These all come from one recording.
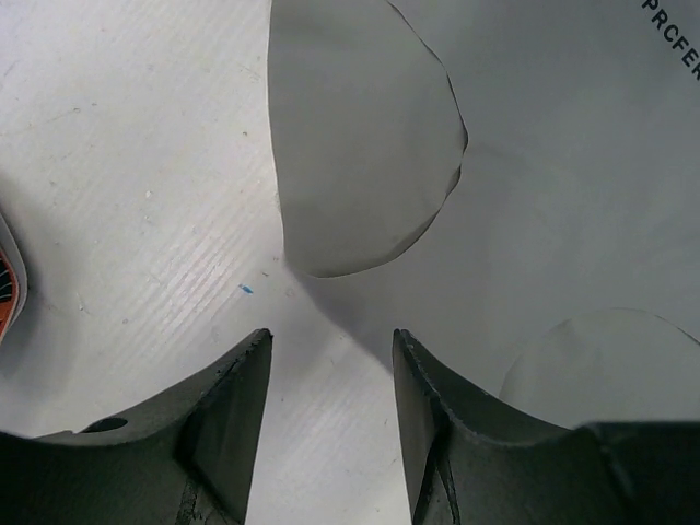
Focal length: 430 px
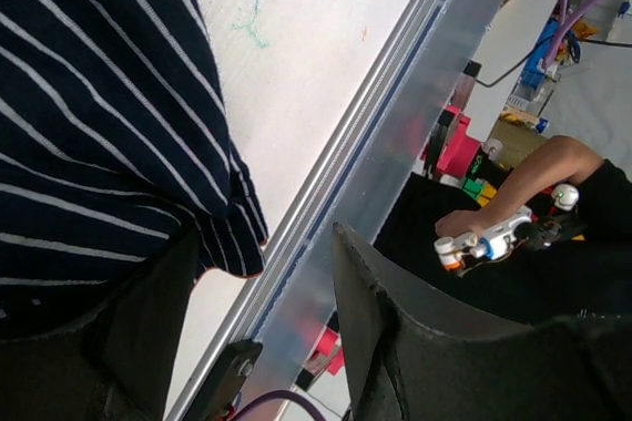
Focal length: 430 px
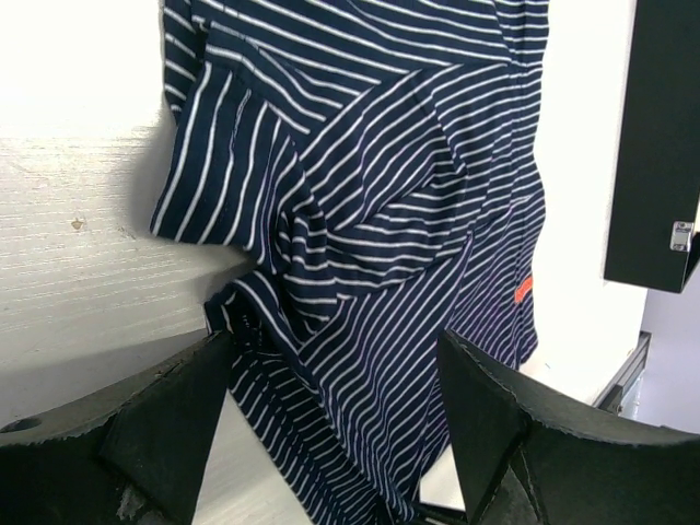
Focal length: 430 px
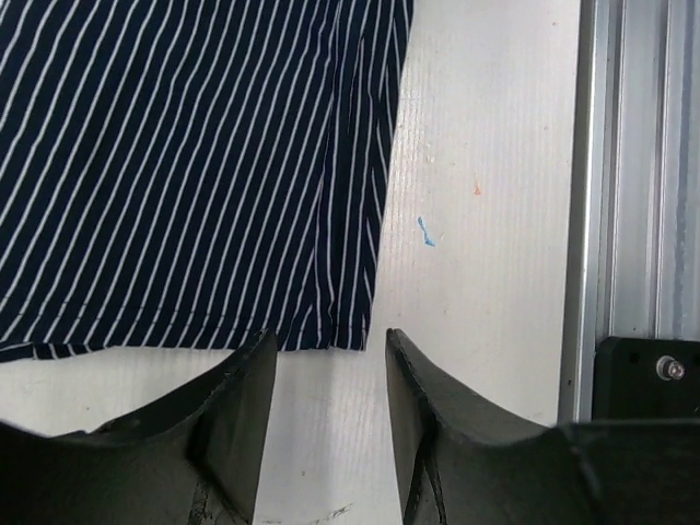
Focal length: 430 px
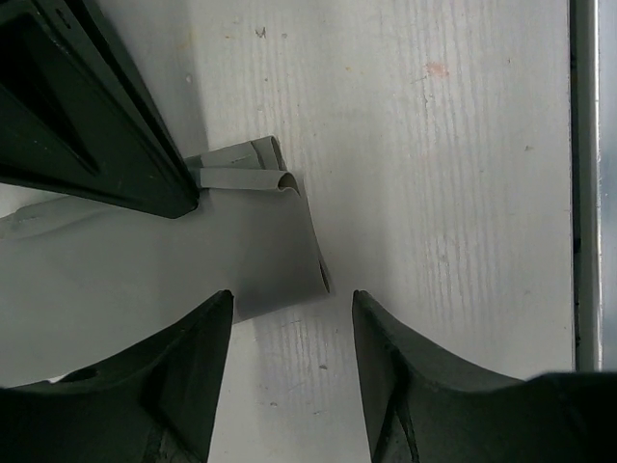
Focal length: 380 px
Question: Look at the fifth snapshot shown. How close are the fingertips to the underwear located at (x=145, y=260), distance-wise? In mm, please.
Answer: 77

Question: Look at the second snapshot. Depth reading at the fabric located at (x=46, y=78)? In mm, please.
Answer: 75

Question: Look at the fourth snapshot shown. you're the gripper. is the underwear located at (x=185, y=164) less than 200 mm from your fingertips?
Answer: yep

